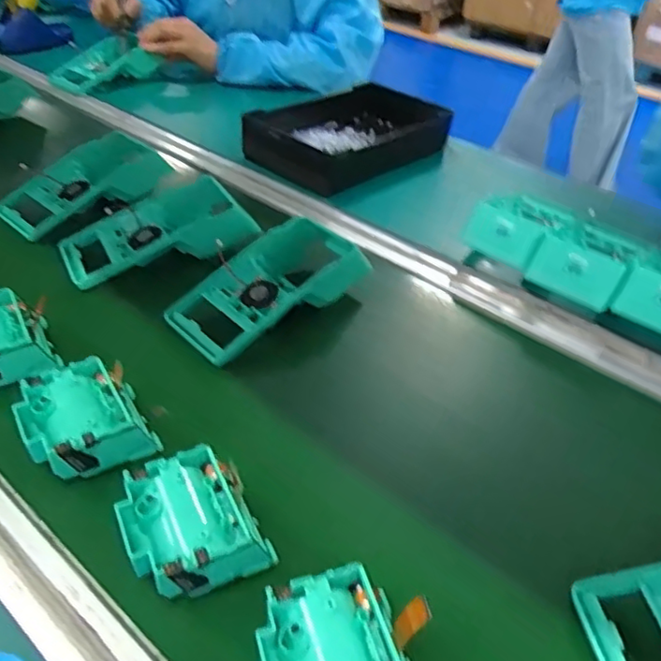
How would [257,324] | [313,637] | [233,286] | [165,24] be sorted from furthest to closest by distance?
[165,24], [233,286], [257,324], [313,637]

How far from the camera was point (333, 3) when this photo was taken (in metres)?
1.033

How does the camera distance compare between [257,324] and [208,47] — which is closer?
[257,324]

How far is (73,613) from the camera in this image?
33.6 centimetres

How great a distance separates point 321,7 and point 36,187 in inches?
24.41

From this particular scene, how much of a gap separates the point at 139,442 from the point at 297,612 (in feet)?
0.541

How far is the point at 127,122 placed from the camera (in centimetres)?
92.6

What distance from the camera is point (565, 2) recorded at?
1.948 meters

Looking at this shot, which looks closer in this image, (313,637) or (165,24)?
(313,637)

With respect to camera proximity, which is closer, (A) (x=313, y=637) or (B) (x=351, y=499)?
(A) (x=313, y=637)

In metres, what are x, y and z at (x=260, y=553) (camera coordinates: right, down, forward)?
(-0.041, 0.130, 0.350)

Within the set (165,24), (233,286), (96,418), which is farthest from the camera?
(165,24)

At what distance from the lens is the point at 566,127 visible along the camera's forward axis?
2.355 m

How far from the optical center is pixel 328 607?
1.017 ft

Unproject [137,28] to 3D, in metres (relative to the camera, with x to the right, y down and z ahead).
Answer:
(-0.329, -0.514, 1.020)

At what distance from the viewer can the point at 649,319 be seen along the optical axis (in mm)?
537

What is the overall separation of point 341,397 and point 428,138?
0.468 m

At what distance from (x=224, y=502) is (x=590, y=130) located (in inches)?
86.77

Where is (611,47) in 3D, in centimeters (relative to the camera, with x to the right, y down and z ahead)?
(92.1, -92.8, 199.4)

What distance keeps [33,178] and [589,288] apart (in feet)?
1.985

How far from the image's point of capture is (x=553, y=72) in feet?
7.299

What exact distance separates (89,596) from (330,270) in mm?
317

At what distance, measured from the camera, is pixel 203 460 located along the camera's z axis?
38.4 centimetres
